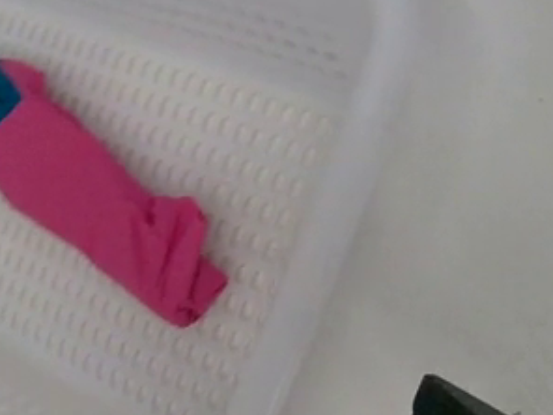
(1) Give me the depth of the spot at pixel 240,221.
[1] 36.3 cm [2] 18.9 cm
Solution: 1
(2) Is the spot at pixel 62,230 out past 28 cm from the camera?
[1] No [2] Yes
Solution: 2
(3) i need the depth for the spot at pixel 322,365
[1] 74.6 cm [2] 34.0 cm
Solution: 2
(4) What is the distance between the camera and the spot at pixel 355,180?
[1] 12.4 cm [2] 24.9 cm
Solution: 2
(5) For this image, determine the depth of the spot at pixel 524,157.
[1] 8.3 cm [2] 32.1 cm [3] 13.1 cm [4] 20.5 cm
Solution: 2
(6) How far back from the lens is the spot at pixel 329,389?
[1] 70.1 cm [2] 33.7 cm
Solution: 2
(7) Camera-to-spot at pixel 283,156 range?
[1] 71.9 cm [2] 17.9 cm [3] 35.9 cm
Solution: 3
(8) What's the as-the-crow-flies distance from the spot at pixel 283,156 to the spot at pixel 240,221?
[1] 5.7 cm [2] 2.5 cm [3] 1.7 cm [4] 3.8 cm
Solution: 4
